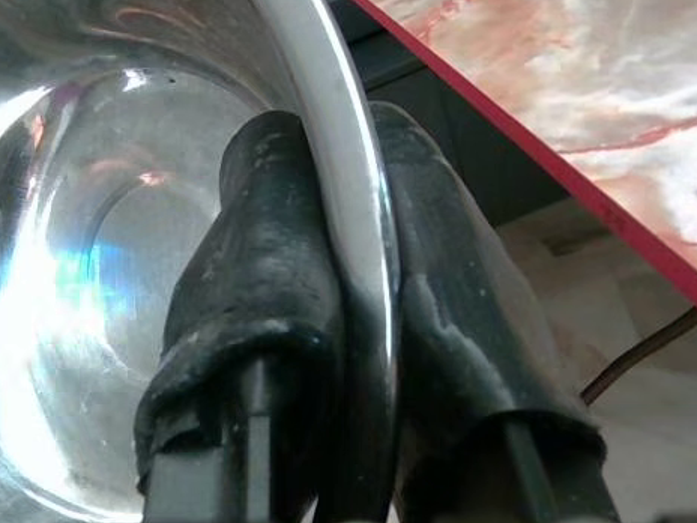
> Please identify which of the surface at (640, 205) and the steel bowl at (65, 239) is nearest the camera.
the steel bowl at (65, 239)
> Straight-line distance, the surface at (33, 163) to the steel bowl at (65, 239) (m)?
about 0.019 metres
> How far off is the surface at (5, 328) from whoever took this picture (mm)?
about 140 millimetres
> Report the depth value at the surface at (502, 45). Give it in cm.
about 38.8 centimetres
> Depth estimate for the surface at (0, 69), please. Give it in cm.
about 12.8 centimetres
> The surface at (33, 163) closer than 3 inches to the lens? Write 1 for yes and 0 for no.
0
